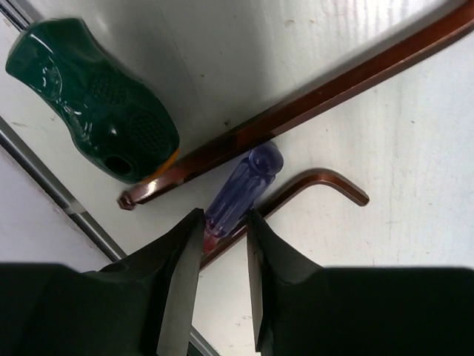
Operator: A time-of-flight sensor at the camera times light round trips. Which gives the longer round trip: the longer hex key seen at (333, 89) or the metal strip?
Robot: the metal strip
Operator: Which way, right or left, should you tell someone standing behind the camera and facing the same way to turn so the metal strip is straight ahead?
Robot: left
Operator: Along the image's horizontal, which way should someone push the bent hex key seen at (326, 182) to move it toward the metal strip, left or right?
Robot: left
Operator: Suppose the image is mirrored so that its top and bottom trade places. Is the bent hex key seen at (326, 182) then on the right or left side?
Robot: right
